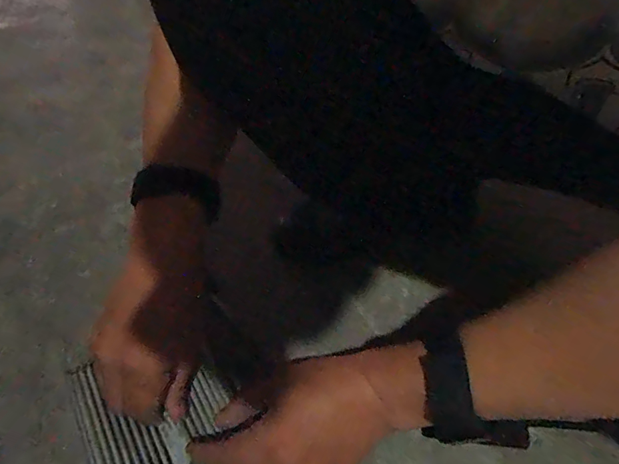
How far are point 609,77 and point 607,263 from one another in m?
0.105

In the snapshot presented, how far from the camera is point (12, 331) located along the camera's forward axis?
0.434 m

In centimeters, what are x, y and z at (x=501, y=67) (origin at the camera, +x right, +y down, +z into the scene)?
(8.3, -7.1, 17.8)

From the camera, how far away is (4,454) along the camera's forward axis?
357 mm

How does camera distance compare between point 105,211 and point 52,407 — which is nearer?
point 52,407

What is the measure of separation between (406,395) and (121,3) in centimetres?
148.4

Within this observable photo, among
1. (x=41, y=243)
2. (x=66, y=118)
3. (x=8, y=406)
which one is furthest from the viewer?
(x=66, y=118)

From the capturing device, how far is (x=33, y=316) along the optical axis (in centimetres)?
44.8

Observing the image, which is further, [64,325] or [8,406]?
[64,325]

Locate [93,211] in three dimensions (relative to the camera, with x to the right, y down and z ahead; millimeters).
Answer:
(-301, -28, 551)

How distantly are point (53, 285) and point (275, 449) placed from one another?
0.365 m

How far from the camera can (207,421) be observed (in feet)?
1.072

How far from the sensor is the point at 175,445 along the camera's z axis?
31.1cm

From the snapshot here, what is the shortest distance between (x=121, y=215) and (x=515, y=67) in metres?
0.506

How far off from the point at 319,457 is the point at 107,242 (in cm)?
39.1

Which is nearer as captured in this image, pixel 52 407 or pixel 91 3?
pixel 52 407

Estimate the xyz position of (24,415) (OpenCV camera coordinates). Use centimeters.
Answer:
(-27.5, 17.7, 37.9)

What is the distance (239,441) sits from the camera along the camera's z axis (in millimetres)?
266

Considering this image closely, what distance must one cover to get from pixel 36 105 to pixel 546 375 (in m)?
0.820

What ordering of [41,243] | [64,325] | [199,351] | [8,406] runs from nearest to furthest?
[199,351] → [8,406] → [64,325] → [41,243]

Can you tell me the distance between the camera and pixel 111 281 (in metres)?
0.477

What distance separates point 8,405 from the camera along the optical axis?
38.8 cm

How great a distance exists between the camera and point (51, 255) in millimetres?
497
